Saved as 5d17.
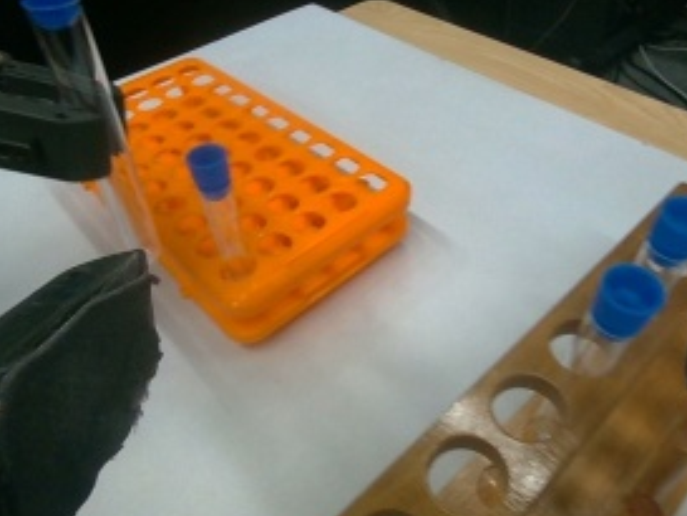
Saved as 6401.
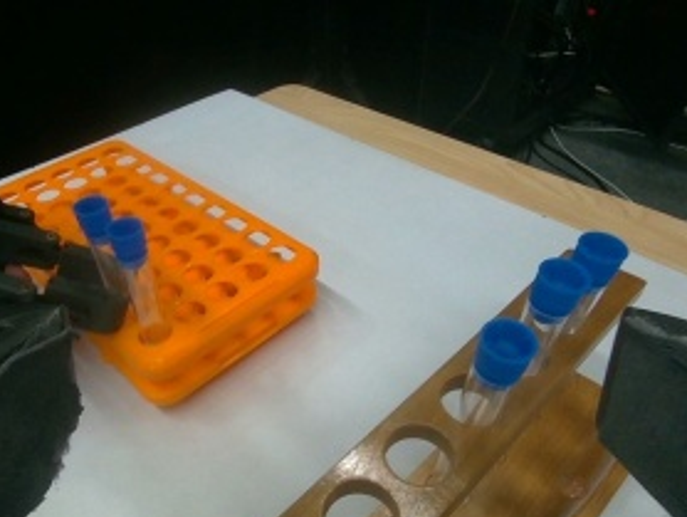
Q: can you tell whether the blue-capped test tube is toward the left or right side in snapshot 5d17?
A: Left
